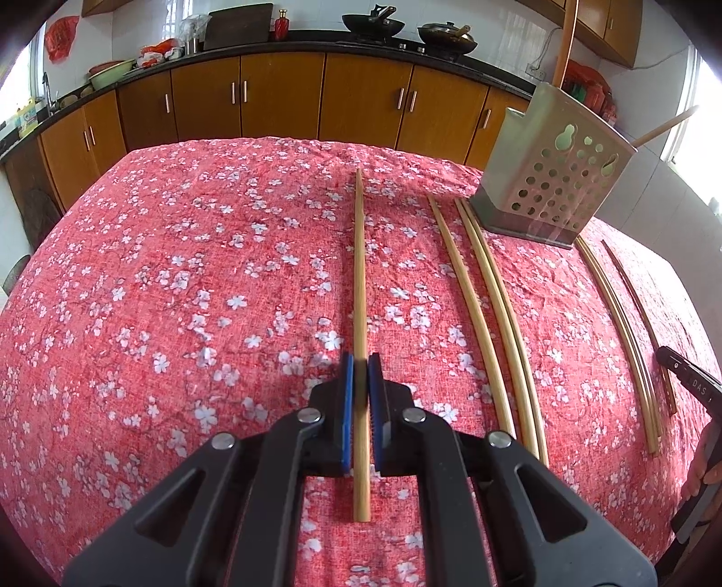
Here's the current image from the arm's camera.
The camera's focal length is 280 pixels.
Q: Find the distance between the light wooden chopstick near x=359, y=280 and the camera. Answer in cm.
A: About 15.9cm
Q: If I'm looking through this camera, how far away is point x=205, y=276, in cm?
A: About 14.8cm
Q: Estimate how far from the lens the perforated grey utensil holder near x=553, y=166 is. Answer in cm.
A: About 16.5cm
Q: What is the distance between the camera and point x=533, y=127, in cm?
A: About 14.5cm
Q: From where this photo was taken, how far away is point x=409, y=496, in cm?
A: About 9.2cm
